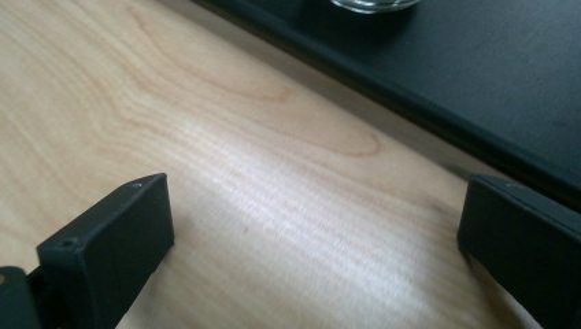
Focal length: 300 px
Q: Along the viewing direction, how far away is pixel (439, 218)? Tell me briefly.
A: 0.098 m.
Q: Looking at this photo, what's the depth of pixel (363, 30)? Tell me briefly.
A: 0.125 m.
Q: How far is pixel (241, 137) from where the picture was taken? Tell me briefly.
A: Maybe 0.113 m.
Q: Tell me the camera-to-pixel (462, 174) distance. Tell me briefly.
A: Roughly 0.105 m from the viewpoint.
